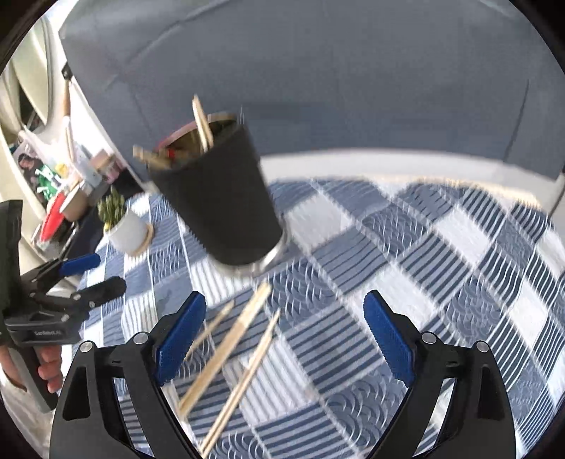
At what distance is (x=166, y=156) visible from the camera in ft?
0.641

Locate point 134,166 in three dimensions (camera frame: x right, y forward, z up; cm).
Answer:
(-42.6, 49.6, 19.6)

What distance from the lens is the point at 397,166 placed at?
1.121 feet

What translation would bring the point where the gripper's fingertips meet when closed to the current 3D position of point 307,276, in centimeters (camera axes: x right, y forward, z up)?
(2.8, 11.2, -1.0)

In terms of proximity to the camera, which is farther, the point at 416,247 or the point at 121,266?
the point at 121,266

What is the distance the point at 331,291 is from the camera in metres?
0.223

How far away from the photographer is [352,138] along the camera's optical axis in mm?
331

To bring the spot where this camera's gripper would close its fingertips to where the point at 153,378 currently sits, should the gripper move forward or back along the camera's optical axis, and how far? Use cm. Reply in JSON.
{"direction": "back", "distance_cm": 7.8}

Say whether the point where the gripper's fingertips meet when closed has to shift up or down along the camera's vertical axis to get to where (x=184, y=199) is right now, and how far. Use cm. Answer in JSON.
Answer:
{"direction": "up", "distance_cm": 6.7}

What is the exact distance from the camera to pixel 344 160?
1.206ft

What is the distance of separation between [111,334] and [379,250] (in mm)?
419

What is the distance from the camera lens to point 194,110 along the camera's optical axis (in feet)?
0.643

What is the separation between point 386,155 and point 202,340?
40.0 cm

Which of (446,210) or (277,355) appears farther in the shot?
(446,210)

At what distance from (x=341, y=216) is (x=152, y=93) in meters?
0.424

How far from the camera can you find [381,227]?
0.829ft

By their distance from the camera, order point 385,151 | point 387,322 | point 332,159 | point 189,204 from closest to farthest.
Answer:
point 387,322 → point 189,204 → point 385,151 → point 332,159

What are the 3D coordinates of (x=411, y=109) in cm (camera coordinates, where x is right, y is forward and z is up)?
(20.2, 25.4, 19.7)

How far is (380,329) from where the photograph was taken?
85 millimetres

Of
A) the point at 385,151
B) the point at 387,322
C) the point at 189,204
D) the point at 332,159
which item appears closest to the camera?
the point at 387,322

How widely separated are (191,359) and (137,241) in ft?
0.784

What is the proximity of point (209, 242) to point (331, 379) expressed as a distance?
0.185 meters

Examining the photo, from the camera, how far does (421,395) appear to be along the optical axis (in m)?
0.040

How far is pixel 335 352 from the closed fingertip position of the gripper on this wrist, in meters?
0.105

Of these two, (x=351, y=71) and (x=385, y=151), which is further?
(x=385, y=151)

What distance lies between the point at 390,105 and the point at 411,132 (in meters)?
0.061

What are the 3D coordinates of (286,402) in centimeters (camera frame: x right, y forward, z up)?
(0.4, 16.1, -15.9)
